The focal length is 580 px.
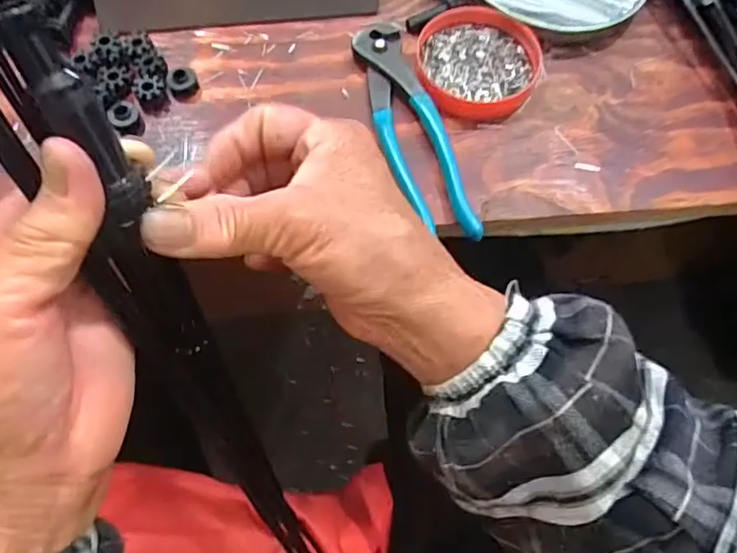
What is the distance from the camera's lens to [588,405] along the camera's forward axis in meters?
0.208

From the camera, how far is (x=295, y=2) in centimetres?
41.7

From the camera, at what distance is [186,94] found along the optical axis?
1.239 ft

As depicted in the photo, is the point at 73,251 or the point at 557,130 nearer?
the point at 73,251

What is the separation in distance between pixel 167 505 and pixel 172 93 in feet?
1.037

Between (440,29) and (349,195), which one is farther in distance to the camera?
(440,29)

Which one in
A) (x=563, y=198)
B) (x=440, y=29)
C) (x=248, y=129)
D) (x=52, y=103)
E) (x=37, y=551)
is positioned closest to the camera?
(x=52, y=103)

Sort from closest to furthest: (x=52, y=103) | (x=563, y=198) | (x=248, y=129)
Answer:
1. (x=52, y=103)
2. (x=248, y=129)
3. (x=563, y=198)

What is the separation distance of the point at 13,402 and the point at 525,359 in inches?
6.93

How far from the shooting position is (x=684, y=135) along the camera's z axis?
378 mm

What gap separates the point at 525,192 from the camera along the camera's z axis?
35.6cm

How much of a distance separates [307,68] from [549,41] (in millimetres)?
168

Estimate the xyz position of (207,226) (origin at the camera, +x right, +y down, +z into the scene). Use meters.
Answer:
(-0.060, -0.019, 0.216)

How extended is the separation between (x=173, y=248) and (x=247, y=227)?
0.027 meters

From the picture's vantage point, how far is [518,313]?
0.235m

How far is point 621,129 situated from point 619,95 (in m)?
0.030

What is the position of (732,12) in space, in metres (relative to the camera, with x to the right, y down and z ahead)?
(0.244, -0.177, 0.391)

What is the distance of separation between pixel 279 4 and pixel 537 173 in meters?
0.218

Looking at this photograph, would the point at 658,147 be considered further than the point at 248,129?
Yes

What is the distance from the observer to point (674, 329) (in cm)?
112.7

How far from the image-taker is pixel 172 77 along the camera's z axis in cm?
37.2

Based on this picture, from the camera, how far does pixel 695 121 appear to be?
1.254 ft

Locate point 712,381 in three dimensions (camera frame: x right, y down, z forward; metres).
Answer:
(0.639, 0.196, 1.087)
